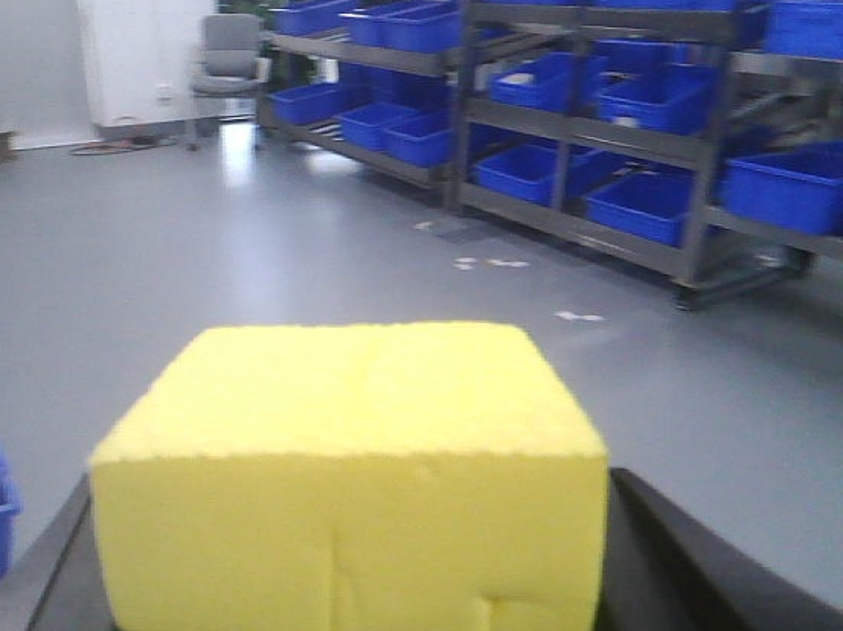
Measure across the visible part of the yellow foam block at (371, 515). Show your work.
Real span ≈ 5.3 cm
Edges: (95, 515), (605, 515)
Apparent span = 605 − 95 = 510 px
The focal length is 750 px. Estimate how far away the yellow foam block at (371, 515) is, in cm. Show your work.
Depth = focal length × real span / apparent span = 750 × 5.3 / 510 = 7.8 cm
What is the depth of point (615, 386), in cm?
210.4
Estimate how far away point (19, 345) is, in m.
2.405
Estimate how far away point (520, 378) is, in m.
0.090
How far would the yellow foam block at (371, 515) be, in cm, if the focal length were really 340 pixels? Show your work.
Depth = focal length × real span / apparent span = 340 × 5.3 / 510 = 3.5 cm
